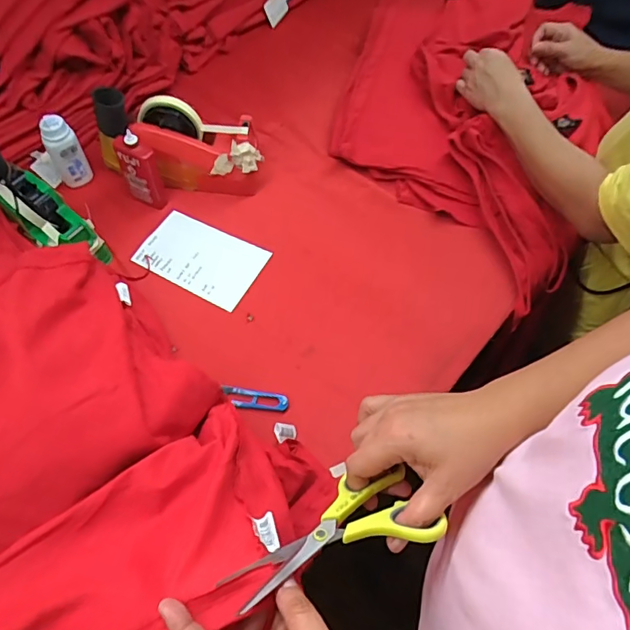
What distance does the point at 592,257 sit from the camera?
2.563 feet

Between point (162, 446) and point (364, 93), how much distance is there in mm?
620

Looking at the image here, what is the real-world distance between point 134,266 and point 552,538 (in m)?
0.58

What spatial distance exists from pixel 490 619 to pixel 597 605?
9.4cm

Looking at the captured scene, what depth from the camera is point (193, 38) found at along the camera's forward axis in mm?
819

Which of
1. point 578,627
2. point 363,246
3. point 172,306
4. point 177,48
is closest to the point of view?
point 578,627

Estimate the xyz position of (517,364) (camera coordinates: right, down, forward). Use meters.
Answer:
(0.380, 0.094, 0.895)

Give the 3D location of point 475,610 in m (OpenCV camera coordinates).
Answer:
(0.107, 0.198, 0.308)

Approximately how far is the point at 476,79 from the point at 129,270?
1.918ft

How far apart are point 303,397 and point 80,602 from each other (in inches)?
11.98

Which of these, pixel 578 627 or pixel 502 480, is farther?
pixel 502 480

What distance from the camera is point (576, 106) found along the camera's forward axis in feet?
2.53

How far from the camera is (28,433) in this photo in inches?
15.96

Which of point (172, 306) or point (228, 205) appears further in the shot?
point (228, 205)

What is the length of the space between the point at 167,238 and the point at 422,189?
0.39 meters

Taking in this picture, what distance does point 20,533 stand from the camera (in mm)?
400

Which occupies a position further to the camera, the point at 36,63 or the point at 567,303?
the point at 567,303

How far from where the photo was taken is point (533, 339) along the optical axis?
2.892 ft

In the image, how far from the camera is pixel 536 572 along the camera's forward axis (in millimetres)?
264

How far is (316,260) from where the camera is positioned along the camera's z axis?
0.68m

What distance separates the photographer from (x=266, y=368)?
594mm

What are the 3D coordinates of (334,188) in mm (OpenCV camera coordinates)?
(29, -193, 740)

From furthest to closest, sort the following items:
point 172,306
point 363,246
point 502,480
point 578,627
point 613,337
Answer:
1. point 363,246
2. point 172,306
3. point 613,337
4. point 502,480
5. point 578,627
